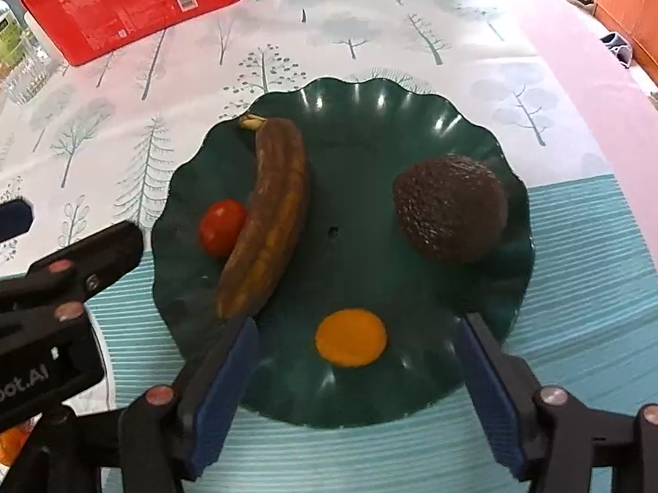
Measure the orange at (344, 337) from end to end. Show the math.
Physical size ≈ 3.7 cm
Edge pixels: (315, 337), (386, 337)
Size in the image = 386 − 315 = 71 px
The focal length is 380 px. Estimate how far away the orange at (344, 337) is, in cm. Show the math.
Distance from the camera = focal length × physical size ÷ size in the image = 380 × 3.7 ÷ 71 = 19.8 cm
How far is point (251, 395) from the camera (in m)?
0.177
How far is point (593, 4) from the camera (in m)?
1.533
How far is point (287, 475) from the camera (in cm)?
17.6
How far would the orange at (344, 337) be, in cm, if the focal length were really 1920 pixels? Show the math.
Distance from the camera = focal length × physical size ÷ size in the image = 1920 × 3.7 ÷ 71 = 100.1 cm
